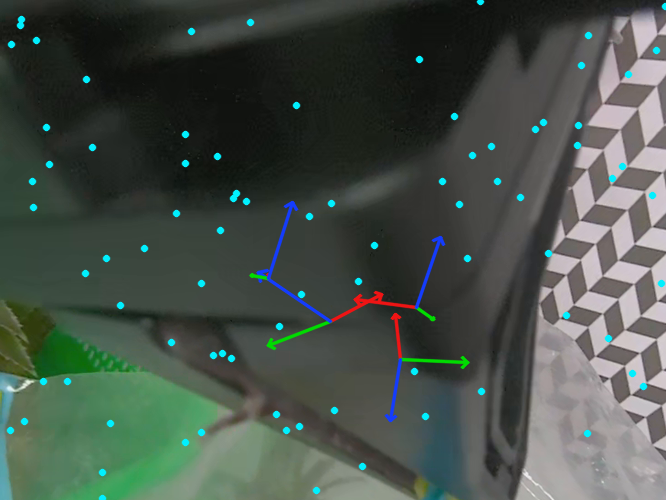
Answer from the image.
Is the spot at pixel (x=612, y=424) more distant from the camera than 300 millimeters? Yep.
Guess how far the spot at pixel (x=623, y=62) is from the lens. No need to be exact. About 513 millimeters.
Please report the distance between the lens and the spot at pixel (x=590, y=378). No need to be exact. About 559 millimeters.
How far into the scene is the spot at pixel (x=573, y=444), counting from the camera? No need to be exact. About 547 millimeters.
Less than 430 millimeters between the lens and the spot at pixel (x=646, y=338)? Nope.
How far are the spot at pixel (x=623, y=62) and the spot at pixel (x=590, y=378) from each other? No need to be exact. About 249 millimeters.
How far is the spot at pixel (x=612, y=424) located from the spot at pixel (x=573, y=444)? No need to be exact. About 39 millimeters.
